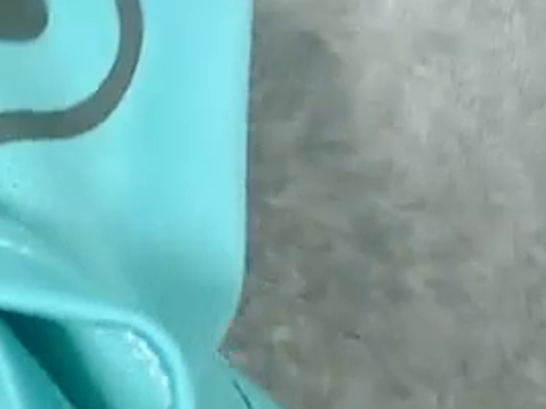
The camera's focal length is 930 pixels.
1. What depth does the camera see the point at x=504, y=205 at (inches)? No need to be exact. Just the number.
10
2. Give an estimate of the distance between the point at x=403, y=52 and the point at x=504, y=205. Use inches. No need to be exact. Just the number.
2
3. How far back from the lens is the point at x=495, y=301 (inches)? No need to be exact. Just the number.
10
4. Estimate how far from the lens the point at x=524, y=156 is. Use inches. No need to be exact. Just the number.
10
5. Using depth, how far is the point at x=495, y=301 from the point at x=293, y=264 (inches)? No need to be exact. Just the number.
2
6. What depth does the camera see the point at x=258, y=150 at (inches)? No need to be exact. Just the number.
9
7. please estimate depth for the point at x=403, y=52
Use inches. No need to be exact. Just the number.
9
